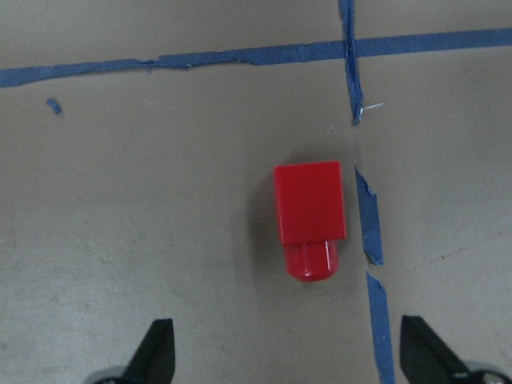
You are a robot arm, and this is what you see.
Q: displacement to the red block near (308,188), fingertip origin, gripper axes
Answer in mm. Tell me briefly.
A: 12 millimeters to the right, 57 millimeters up and 20 millimeters forward from the fingertips.
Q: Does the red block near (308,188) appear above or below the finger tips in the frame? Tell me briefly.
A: The red block near (308,188) appears above the finger tips in the frame.
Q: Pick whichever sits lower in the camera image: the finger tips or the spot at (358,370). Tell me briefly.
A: In the camera image, the spot at (358,370) appears lower than the finger tips.
